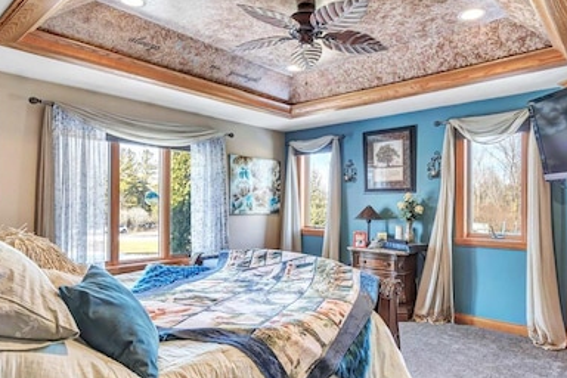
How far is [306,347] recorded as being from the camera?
1918mm

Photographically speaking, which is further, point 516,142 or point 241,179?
point 241,179

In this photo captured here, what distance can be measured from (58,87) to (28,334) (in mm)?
3227

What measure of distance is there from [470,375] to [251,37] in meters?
3.23

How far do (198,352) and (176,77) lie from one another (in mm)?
2894

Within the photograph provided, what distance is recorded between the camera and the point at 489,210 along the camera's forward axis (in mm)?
4444

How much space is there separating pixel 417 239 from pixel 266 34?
278 centimetres

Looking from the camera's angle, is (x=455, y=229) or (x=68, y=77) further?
(x=455, y=229)

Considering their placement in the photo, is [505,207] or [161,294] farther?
[505,207]

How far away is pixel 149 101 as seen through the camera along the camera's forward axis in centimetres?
457

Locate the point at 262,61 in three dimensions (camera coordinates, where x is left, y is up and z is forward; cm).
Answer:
(20, 125, 434)

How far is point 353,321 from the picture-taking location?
226cm

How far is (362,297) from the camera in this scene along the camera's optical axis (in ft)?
8.05

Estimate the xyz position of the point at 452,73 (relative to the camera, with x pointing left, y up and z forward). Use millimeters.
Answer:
(-1516, 1025, 3842)

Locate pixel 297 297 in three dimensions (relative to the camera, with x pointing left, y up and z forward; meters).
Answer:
(-0.09, -0.64, 2.48)

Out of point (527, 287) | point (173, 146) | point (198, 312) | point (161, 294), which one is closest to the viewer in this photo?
point (198, 312)

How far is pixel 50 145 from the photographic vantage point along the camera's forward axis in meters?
3.82

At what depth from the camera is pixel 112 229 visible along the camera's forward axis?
14.2ft

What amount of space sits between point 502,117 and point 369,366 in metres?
3.00

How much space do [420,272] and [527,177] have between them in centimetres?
151

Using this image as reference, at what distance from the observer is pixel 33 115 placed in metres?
3.81

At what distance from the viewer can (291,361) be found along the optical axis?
1831 millimetres

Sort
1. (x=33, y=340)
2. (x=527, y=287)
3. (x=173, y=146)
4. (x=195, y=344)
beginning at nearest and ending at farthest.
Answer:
1. (x=33, y=340)
2. (x=195, y=344)
3. (x=527, y=287)
4. (x=173, y=146)
